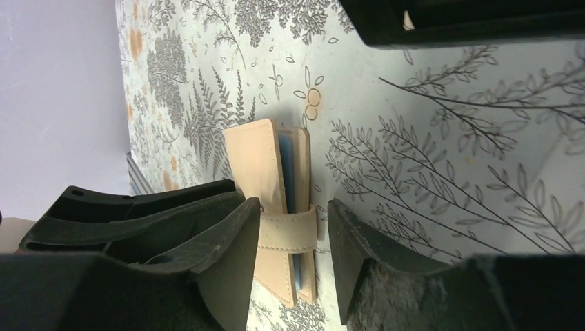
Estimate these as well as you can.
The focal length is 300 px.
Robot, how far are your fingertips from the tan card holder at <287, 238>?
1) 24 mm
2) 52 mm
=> 1
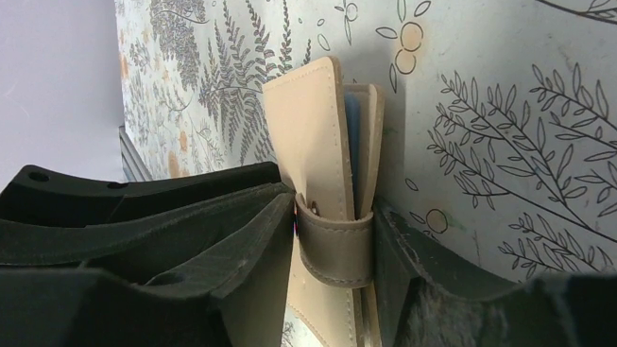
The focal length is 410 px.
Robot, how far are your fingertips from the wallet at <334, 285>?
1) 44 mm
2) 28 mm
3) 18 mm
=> 2
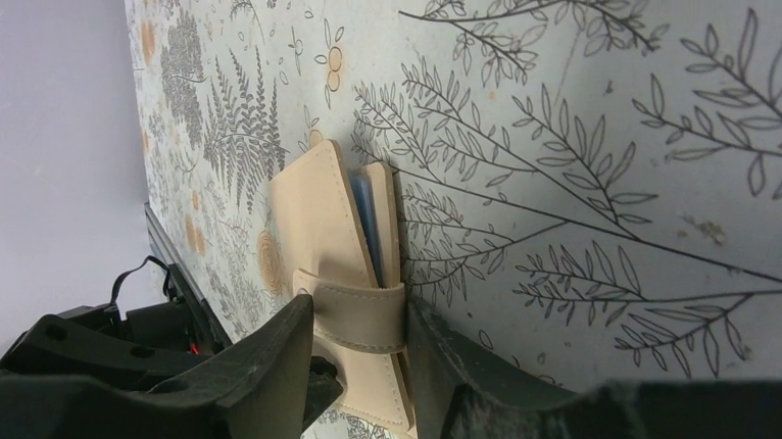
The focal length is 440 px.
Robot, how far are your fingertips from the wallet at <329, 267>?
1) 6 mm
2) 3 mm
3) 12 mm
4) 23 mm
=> 4
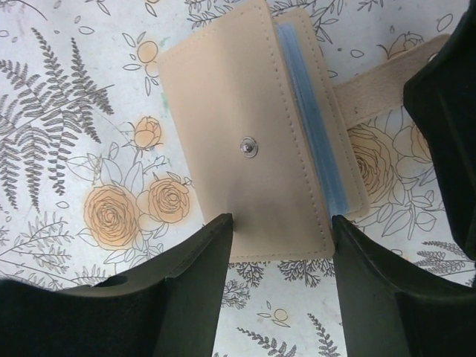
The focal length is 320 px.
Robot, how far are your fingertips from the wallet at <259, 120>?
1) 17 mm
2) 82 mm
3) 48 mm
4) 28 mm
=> 3
